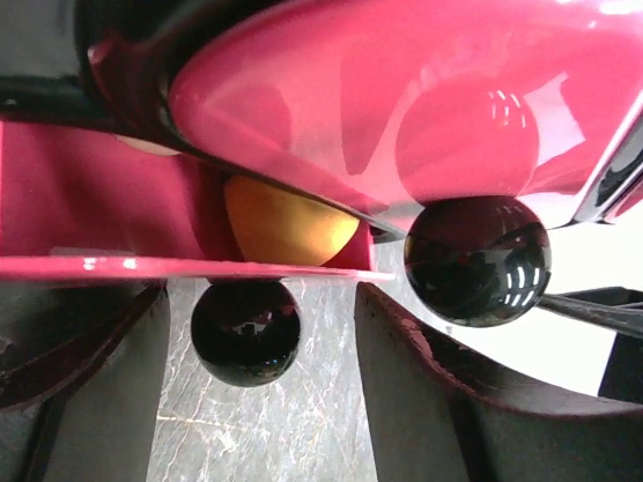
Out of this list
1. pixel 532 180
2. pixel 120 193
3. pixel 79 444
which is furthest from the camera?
pixel 120 193

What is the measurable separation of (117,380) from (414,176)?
0.215ft

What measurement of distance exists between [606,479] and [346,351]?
10.61 inches

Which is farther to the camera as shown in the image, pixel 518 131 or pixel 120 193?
pixel 120 193

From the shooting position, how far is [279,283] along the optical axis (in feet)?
0.435

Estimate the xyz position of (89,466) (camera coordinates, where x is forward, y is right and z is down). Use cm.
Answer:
(7.6, -3.7, 3.6)

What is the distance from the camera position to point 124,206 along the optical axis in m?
0.124

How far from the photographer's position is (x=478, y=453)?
6.4cm

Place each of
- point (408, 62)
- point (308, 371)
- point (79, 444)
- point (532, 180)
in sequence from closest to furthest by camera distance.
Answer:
point (408, 62) → point (79, 444) → point (532, 180) → point (308, 371)

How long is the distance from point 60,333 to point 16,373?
0.042 metres

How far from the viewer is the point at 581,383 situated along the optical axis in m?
0.706

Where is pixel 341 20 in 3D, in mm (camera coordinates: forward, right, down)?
(44, 2, -19)

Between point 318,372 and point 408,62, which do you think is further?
point 318,372

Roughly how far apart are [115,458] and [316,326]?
185mm

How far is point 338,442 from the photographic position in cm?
28.5

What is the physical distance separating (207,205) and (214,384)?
69 millimetres

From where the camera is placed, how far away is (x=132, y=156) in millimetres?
127

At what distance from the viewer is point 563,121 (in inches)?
2.70

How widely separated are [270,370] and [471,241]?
0.059 metres

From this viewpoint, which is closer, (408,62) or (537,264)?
(408,62)

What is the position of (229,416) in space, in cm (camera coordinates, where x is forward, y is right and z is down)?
(18.6, -3.5, 6.6)

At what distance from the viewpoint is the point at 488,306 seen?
108 mm

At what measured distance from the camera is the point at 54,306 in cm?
11.7
